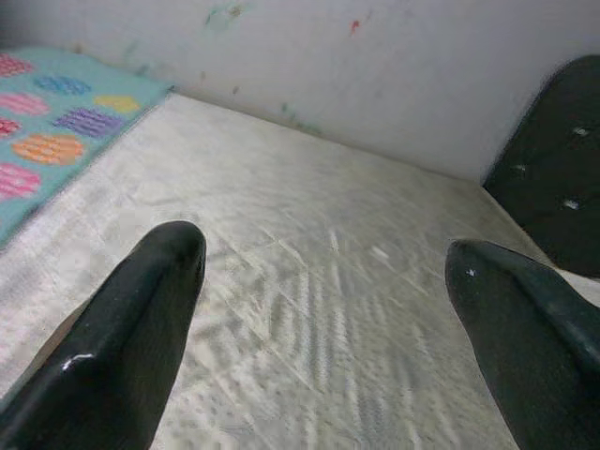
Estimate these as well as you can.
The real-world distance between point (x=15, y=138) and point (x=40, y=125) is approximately 0.082 meters.
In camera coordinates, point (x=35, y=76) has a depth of 1.023 meters.
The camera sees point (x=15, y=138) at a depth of 0.772 meters.
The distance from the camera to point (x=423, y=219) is 1.073 meters.
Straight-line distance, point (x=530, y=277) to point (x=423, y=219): 1.042 meters.
